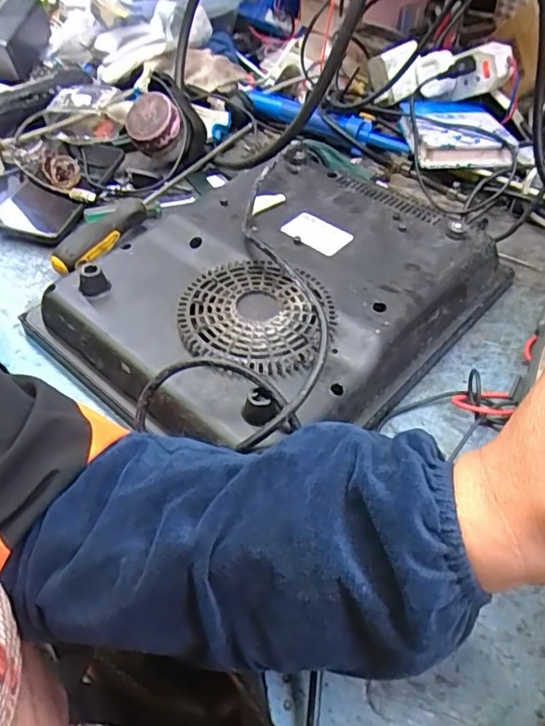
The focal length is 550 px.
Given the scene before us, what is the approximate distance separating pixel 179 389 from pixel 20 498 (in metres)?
0.130

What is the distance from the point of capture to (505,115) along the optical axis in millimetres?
638

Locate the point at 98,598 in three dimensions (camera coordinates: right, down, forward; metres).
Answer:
(-0.082, 0.111, 0.261)

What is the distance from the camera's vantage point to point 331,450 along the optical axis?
0.830 ft

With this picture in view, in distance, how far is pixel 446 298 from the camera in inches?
17.68

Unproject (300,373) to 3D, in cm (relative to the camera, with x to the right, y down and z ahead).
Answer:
(2.0, 0.7, 38.9)

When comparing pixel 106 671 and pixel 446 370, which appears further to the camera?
pixel 106 671

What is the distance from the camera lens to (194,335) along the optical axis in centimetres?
39.7

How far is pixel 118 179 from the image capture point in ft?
2.020

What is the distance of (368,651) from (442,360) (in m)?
0.282

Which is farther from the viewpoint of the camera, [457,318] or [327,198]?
[327,198]

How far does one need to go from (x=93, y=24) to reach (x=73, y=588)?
81.2 centimetres

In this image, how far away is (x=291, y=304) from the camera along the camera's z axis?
0.422 metres

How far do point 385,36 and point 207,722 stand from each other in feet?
2.664

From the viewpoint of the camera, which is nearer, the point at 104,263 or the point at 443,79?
the point at 104,263

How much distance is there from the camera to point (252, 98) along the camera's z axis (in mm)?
694

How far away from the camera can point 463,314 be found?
47.9 centimetres

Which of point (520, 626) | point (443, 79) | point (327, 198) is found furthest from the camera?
point (443, 79)

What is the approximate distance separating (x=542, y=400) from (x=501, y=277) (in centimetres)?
33.3

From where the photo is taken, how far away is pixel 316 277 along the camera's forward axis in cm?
44.8

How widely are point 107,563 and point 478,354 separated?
0.345 metres

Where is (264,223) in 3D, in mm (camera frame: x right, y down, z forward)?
(-7, -125, 492)

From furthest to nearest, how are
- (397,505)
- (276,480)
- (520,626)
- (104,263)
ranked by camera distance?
(104,263) → (520,626) → (276,480) → (397,505)
